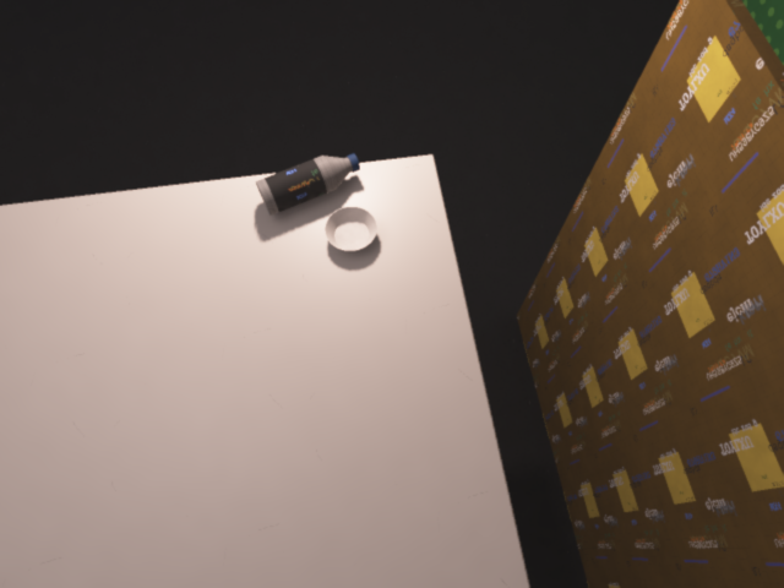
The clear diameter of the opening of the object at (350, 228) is 8.4 centimeters.
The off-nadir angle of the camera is 26 degrees.
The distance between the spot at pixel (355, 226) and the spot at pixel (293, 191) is 11.7 centimeters.
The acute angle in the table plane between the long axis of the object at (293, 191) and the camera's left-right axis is 26 degrees.
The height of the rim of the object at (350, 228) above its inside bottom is 2.1 centimeters.
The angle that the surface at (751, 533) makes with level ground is 90 degrees.
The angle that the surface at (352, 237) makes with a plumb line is 90 degrees.
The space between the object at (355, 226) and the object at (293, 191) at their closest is 4.1 centimeters.
